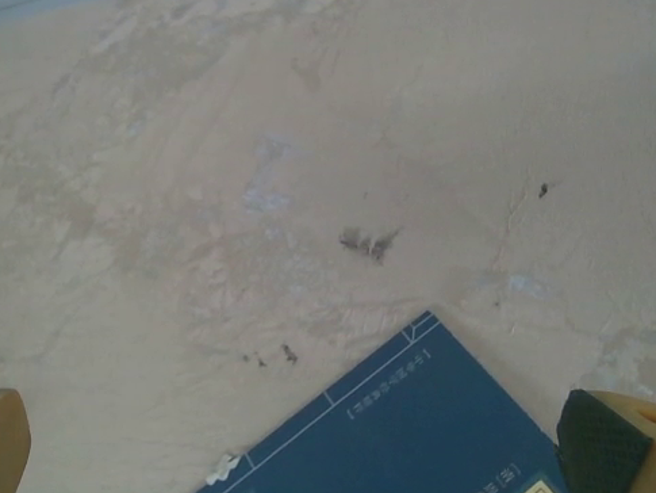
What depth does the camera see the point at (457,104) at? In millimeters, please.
327mm
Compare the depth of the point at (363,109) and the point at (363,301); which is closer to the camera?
the point at (363,301)
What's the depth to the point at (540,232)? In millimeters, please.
286mm
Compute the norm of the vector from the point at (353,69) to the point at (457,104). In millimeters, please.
75mm
